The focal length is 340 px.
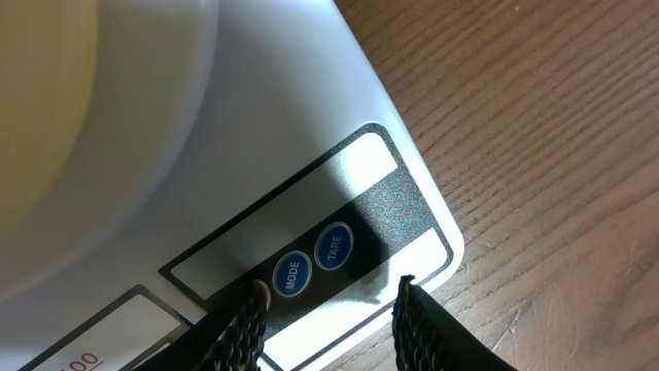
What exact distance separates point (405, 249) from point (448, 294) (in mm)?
43

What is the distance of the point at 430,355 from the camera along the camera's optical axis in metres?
0.071

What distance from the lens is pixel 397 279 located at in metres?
0.104

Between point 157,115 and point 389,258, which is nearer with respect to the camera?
point 157,115

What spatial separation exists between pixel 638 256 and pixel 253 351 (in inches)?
6.39

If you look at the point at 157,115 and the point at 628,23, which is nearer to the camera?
the point at 157,115

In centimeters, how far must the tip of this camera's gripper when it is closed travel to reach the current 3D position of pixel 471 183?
6.6

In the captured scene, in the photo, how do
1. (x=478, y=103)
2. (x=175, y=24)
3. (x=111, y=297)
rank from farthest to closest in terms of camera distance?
(x=478, y=103), (x=111, y=297), (x=175, y=24)

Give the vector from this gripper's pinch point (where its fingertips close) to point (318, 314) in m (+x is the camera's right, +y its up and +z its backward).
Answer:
(-0.003, -0.005, -0.006)

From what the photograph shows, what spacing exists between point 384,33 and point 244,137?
0.055 metres

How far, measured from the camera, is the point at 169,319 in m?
0.089

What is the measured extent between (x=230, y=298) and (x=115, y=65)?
0.056m

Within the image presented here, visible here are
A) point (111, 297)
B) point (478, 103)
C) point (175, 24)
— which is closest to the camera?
point (175, 24)

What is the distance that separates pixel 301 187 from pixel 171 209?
0.104ft

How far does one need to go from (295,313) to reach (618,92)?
13.8cm

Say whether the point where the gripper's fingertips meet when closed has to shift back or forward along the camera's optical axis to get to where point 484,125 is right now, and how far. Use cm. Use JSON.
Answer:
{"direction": "forward", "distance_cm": 1.9}

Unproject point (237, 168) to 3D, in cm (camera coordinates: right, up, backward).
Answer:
(-2.3, 0.4, -8.1)

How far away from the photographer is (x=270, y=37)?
2.93 inches

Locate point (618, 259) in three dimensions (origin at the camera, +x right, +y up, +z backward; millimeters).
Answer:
(122, -31, -141)

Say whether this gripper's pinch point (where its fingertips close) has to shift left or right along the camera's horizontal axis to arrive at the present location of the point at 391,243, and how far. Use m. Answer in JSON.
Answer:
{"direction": "right", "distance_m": 0.019}

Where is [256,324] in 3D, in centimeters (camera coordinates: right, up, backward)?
(-2.1, -3.9, -9.4)

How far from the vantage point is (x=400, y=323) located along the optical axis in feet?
0.325

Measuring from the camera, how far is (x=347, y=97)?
0.082 metres

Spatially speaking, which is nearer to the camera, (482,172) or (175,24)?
(175,24)

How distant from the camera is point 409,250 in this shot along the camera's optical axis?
0.101 meters

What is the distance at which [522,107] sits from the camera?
11.6 centimetres

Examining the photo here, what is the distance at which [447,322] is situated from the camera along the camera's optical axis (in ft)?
0.233
